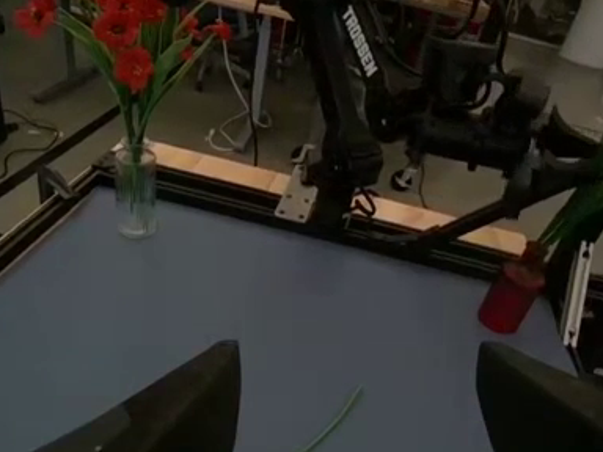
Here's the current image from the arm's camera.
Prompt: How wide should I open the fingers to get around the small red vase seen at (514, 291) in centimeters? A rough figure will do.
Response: To grasp the small red vase seen at (514, 291), the gripper must open about 5 cm.

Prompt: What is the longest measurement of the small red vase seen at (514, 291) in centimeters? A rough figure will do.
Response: Physically, the small red vase seen at (514, 291) is about 13 cm in length.

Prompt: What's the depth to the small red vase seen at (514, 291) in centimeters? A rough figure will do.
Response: From where the picture was taken, the small red vase seen at (514, 291) is about 66 cm away.

